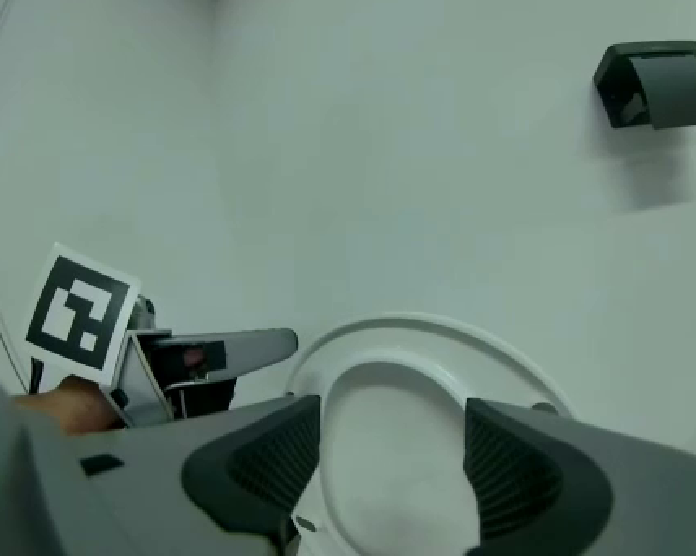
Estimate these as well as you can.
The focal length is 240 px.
- Tell me how far into the scene the surface at (482, 220) sits, measured from the camera.
- Approx. 385 mm
- Okay, the surface at (584, 103) versus the surface at (607, 418): which one's closer to the camera?
- The surface at (584, 103)
- Compute the depth difference, the surface at (389, 239) minus the toilet seat @ (399, 337).
- Approx. 298 mm
- the depth at the surface at (457, 207)?
- Approx. 407 mm
- How far is the toilet seat @ (399, 337) located from the surface at (607, 418)?
- Approx. 518 mm
